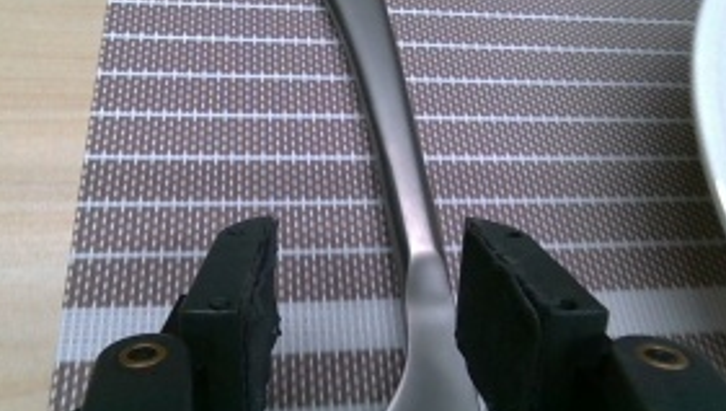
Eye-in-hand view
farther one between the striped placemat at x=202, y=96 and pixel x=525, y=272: the striped placemat at x=202, y=96
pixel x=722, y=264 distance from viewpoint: 15 cm
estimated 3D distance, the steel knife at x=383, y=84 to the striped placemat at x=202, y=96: 5 cm
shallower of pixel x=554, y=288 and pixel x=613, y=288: pixel x=554, y=288
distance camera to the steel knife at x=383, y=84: 15 cm
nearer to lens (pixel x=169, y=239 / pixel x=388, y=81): pixel x=169, y=239
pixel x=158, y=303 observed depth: 12 cm
